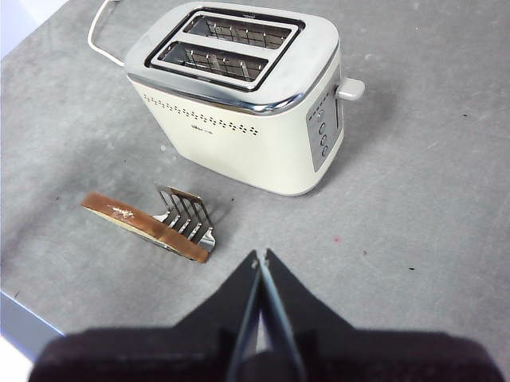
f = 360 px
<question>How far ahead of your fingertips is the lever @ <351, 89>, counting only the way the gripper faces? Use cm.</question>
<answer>Approximately 30.3 centimeters.</answer>
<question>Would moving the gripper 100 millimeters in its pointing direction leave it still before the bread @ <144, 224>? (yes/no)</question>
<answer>yes</answer>
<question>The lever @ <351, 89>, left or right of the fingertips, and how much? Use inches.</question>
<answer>Something like 3.9 inches right.</answer>
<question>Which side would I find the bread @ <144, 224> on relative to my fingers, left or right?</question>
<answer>That's left.</answer>
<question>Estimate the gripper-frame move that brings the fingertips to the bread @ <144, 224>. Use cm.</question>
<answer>Shift 11.8 centimeters left, 9.2 centimeters down and 22.2 centimeters forward.</answer>
